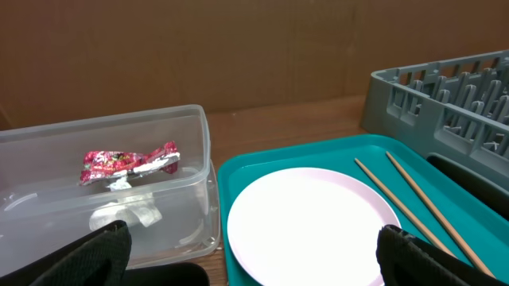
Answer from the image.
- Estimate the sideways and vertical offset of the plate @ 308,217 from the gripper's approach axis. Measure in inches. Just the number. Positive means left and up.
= [-2.5, -5.7]
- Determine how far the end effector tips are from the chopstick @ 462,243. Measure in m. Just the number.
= 0.283
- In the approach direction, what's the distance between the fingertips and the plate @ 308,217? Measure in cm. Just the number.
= 17.0
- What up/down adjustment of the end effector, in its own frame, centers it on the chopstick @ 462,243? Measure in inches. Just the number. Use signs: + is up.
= -5.4
